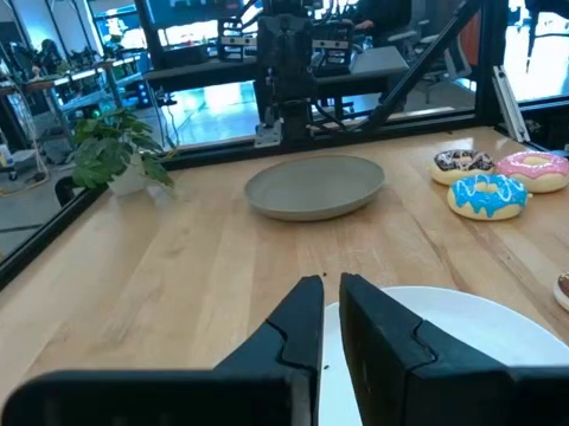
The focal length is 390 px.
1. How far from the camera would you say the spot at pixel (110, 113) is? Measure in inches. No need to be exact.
about 24 in
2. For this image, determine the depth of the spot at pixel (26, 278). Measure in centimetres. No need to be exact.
about 44 cm
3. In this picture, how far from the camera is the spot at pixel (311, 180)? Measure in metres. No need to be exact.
about 0.56 m
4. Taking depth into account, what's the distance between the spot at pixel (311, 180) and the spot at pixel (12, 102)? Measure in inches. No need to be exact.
about 142 in
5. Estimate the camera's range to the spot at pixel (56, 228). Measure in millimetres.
about 541 mm
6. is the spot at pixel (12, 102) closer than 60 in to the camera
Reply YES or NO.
NO
